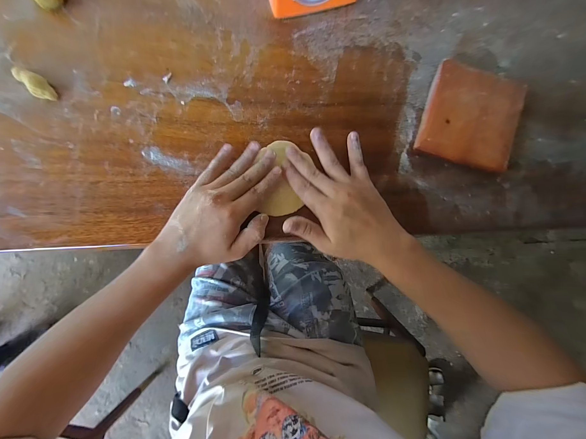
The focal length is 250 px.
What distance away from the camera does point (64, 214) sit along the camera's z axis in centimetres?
32.3

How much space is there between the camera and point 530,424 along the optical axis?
0.734ft

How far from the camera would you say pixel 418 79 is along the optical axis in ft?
1.165

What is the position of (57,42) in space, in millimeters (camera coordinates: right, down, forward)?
(-335, -253, 356)

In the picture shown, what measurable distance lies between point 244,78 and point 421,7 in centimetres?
28.2

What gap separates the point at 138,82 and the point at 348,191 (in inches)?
12.82

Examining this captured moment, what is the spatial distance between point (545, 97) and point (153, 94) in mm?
544

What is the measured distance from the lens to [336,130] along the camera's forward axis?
34.5cm

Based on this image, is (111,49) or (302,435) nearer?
(302,435)

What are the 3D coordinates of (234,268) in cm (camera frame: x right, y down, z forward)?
(-12.3, 10.4, 53.0)

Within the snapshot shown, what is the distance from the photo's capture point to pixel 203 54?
35.5 cm

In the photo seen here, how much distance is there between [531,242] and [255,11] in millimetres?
1425

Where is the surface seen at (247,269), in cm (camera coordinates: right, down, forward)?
(-9.9, 10.9, 54.3)

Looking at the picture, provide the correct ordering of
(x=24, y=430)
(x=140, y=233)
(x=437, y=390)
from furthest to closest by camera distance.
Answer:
(x=437, y=390) → (x=140, y=233) → (x=24, y=430)

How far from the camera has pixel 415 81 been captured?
1.163 ft

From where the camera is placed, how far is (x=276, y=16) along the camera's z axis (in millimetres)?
357

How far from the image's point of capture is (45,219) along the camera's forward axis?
12.71 inches

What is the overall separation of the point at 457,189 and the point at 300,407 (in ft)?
1.151

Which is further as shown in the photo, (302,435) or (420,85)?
(420,85)

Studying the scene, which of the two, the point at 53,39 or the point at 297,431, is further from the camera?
the point at 53,39

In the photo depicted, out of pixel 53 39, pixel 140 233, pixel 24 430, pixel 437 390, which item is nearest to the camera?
pixel 24 430

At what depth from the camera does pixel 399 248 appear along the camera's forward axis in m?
0.278

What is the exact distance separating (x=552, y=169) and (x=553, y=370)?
26.2 centimetres
